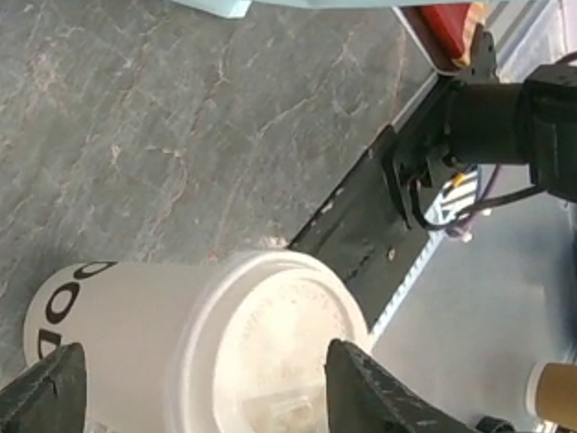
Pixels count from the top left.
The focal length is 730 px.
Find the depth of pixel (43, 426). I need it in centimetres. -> 10.4
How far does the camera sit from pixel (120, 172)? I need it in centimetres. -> 33.4
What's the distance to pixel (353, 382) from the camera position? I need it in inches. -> 4.6
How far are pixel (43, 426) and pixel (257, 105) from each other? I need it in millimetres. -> 324
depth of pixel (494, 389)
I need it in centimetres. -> 76.9
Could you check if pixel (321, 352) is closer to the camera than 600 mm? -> Yes
